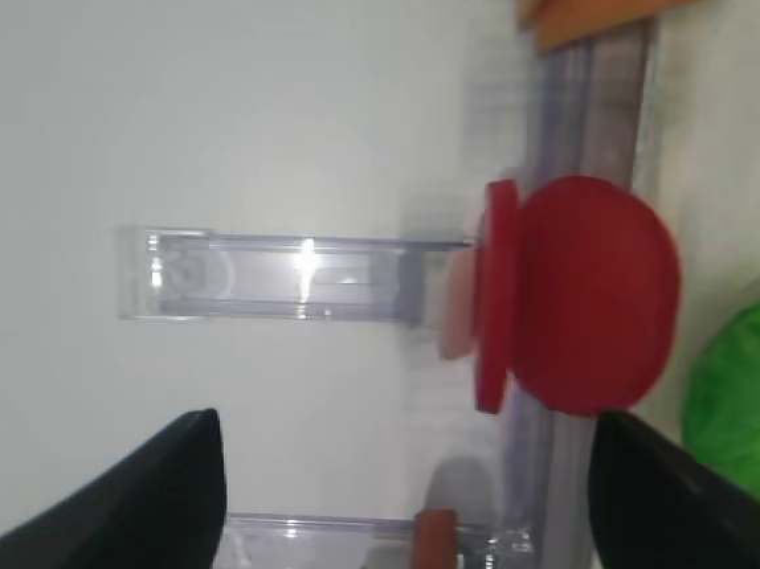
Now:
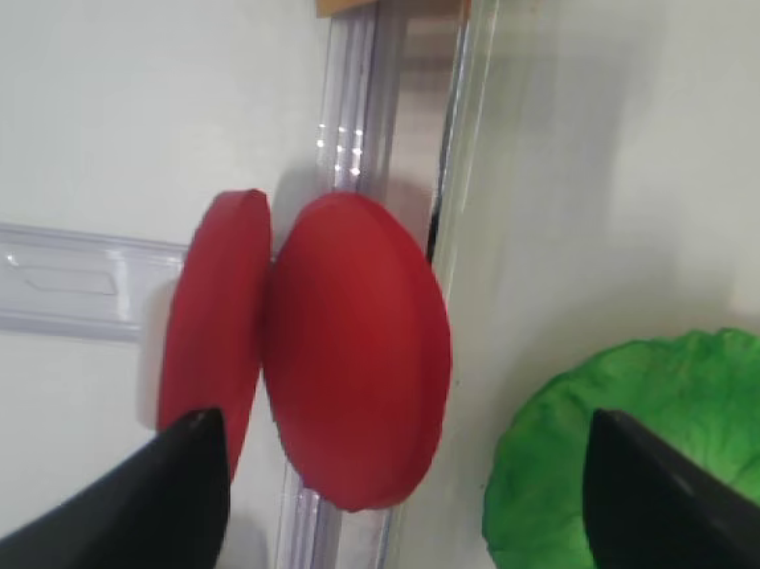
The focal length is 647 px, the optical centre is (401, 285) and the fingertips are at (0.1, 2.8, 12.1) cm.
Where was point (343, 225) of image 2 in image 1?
[580, 199]
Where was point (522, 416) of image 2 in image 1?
[711, 348]
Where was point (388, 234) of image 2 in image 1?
[626, 201]
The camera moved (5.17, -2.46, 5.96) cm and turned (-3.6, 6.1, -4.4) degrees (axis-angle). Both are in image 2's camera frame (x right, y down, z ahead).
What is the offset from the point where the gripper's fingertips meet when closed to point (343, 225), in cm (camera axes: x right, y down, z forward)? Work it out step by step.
In image 1: (580, 199)
Lens distortion: small
Corrected for the turn = (580, 199) rotated by (3.6, -6.1, 4.4) degrees = (517, 171)
Disparity in x = 517 − 343 = 174 px
Pixels from centre = 517 − 401 = 116 px
Depth = (focal length × move right − pixels from centre × move ahead) / disparity = (647 × 5.17 − 116 × 5.96) / 174 = (3344.99 − 691.36) / 174 = 2653.63 / 174 = 15.3 cm
Right of the camera = (x − centre x) × depth / focal length = (343 − 401) × 15.3 / 647 = -1.4 cm
Down from the camera = (y − centre y) × depth / focal length = (225 − 285) × 15.3 / 647 = -1.4 cm
Offset = (right, down, depth) − fingertips = (-1.4, -1.4, 15.3) − (0.1, 2.8, 12.1) = (-1.5, -4.2, 3.2) cm
Between the fingers? no
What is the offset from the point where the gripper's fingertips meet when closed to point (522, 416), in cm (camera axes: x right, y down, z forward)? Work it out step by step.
In image 1: (711, 348)
Lens distortion: small
Corrected for the turn = (711, 348) rotated by (3.6, -6.1, 4.4) degrees = (625, 325)
Disparity in x = 625 − 522 = 103 px
Pixels from centre = 625 − 401 = 224 px
Depth = (focal length × move right − pixels from centre × move ahead) / disparity = (647 × 5.17 − 224 × 5.96) / 103 = (3344.99 − 1335.04) / 103 = 2009.95 / 103 = 19.5 cm
Right of the camera = (x − centre x) × depth / focal length = (522 − 401) × 19.5 / 647 = 3.6 cm
Down from the camera = (y − centre y) × depth / focal length = (416 − 285) × 19.5 / 647 = 3.9 cm
Offset = (right, down, depth) − fingertips = (3.6, 3.9, 19.5) − (0.1, 2.8, 12.1) = (3.5, 1.1, 7.4) cm
Between the fingers? no
